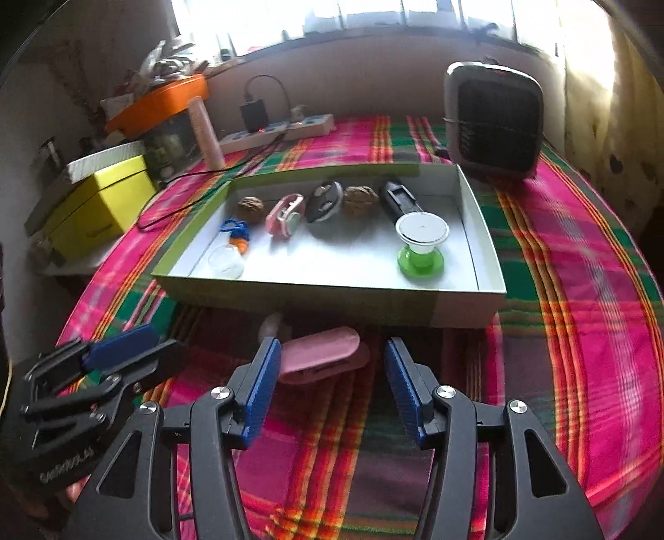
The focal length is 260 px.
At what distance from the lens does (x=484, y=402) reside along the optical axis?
0.348 ft

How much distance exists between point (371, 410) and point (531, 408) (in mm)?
93

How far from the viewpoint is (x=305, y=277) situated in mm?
186

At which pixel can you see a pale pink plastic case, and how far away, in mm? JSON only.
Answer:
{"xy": [319, 352], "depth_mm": 121}

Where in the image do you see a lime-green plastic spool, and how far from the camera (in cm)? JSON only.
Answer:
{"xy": [420, 258], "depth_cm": 16.0}

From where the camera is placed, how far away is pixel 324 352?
12.1 cm

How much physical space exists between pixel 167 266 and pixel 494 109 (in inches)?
13.73

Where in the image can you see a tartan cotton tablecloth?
(582, 258)

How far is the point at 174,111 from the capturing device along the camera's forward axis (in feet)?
1.27

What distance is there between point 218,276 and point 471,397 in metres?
0.20

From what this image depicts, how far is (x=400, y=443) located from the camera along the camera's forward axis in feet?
0.34

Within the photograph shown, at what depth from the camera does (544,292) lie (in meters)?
0.14

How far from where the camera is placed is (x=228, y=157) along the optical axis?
1.461 feet

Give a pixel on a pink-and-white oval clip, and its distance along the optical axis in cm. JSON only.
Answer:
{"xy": [285, 216], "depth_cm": 21.3}

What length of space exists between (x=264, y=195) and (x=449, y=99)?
234 millimetres

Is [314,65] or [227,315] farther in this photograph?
[314,65]

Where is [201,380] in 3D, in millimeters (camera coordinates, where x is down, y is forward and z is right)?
(68, 145, -85)

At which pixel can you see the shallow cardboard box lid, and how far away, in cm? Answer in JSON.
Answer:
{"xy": [333, 299], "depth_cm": 13.6}

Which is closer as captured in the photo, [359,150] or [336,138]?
[359,150]

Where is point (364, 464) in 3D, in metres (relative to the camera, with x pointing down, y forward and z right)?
(0.090, 0.100, 0.017)

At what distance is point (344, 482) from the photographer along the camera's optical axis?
9.4cm

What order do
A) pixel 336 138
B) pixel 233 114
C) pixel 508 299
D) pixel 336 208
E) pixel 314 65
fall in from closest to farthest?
pixel 508 299, pixel 336 208, pixel 336 138, pixel 314 65, pixel 233 114
